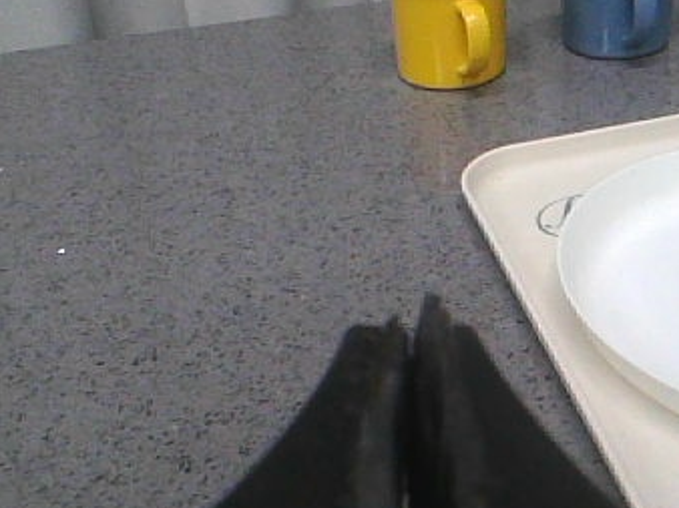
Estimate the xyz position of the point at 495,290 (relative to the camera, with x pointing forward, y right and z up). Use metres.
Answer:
(0.413, 0.066, -0.015)

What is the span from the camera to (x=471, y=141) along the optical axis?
529mm

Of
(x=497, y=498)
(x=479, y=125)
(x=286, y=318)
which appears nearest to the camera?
(x=497, y=498)

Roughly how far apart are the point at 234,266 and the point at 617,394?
0.183 meters

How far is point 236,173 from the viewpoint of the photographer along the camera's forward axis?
20.74 inches

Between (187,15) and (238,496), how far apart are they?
2.224 ft

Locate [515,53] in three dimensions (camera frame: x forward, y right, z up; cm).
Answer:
(62.7, 11.4, 13.0)

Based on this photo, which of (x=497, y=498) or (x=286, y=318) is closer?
(x=497, y=498)

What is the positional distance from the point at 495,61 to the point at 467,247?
18.6 centimetres

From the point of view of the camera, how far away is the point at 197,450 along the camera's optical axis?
0.356m

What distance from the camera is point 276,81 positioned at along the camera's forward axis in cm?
62.9

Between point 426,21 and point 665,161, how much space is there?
18.1 centimetres

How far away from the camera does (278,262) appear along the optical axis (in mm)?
450

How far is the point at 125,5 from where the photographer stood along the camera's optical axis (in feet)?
2.368

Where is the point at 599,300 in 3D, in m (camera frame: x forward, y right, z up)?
(0.393, 0.105, -0.019)

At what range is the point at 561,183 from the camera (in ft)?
1.562

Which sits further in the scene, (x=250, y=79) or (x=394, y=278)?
(x=250, y=79)

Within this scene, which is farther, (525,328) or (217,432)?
(525,328)

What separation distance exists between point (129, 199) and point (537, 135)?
0.218 metres

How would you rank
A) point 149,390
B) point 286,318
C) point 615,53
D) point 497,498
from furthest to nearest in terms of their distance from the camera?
point 615,53 > point 286,318 > point 149,390 > point 497,498

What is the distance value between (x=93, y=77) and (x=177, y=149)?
0.466 feet

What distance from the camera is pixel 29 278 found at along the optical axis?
0.462 metres

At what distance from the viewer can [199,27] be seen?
728 mm
